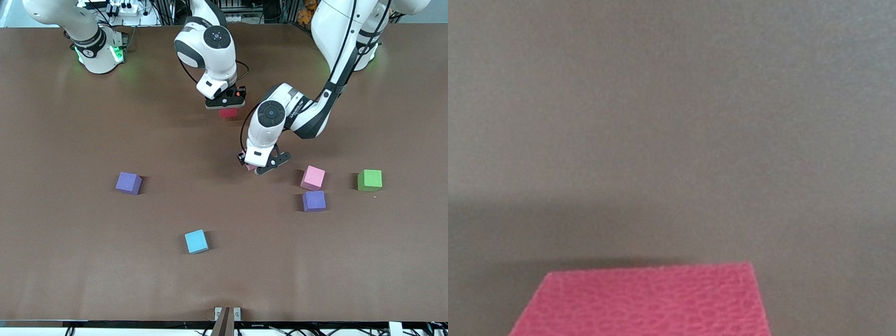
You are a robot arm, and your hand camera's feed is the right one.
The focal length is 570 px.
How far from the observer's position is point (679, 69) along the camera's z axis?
0.698 ft

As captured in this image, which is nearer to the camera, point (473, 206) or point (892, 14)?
point (892, 14)

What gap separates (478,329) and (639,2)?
14.5cm

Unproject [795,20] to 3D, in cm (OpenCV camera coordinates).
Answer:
(4.5, -5.4, 20.8)

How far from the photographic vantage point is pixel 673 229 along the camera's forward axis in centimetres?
22.0

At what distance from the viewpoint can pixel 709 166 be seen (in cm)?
21.5

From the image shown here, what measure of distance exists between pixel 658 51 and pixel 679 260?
8.0 cm

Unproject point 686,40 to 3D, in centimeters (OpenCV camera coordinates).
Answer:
(0.6, -4.7, 21.1)

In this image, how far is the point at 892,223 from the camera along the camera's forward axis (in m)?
0.212

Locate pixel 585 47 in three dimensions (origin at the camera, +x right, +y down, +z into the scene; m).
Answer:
(-0.032, -0.045, 0.215)

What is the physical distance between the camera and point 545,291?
0.499 ft

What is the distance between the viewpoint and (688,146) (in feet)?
0.706

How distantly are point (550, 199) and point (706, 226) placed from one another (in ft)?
0.201

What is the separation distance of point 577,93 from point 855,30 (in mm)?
105

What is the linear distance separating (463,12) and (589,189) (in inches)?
3.24

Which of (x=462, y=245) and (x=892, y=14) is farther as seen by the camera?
(x=462, y=245)

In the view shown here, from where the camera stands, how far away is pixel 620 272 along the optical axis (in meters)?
0.161

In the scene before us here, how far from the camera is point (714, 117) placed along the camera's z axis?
213 mm

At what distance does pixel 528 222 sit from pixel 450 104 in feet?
0.178

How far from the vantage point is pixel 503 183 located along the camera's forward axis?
0.223 meters
